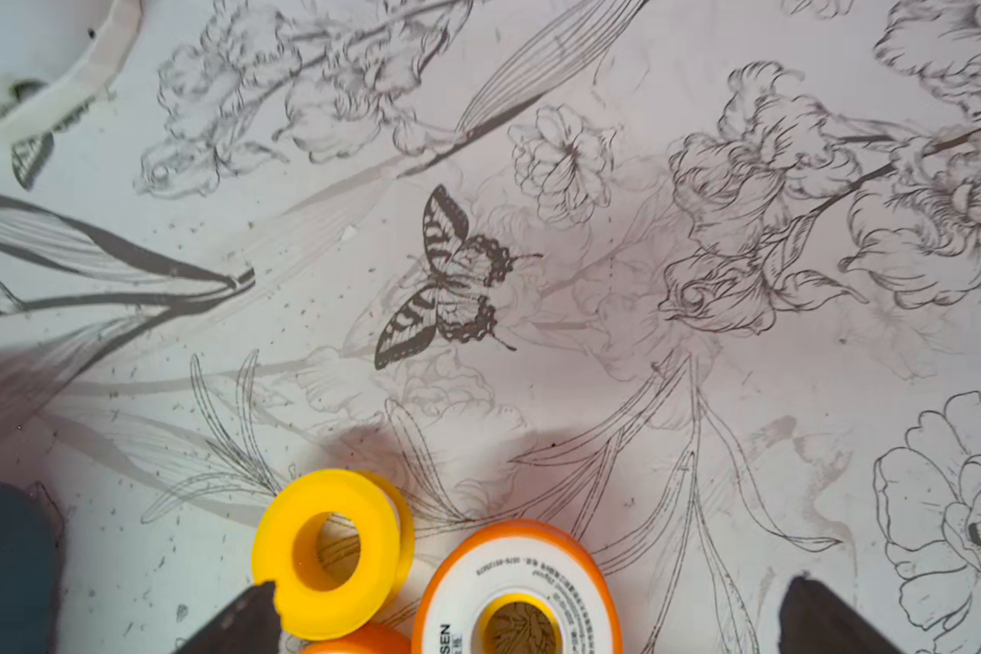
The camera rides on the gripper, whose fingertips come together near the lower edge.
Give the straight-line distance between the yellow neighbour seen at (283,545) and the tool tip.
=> 151 millimetres
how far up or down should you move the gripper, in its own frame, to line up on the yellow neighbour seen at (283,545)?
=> down: 79 millimetres
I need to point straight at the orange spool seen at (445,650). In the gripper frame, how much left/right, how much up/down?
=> left: 30 millimetres and down: 83 millimetres
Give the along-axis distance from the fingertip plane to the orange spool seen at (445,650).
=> 47 millimetres
